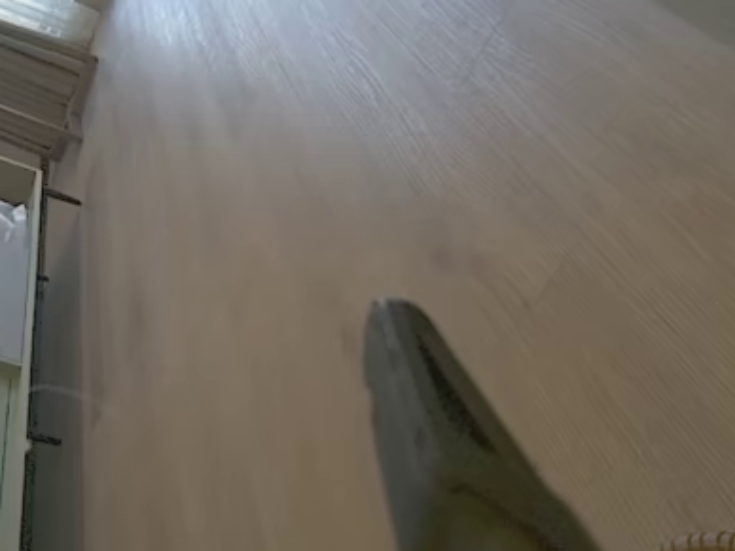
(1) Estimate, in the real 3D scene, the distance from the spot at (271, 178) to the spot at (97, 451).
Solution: It comes to 80 centimeters.
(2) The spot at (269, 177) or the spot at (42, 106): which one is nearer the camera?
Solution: That's the spot at (269, 177).
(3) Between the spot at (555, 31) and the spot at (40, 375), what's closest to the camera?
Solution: It's the spot at (555, 31).
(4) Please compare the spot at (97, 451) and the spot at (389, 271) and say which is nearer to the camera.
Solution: Looks like the spot at (389, 271).
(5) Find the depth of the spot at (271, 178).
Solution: Roughly 148 centimeters.
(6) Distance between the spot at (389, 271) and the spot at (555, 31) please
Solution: Estimated: 32 centimeters.
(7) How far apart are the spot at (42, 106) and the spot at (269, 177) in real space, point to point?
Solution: Estimated: 213 centimeters.
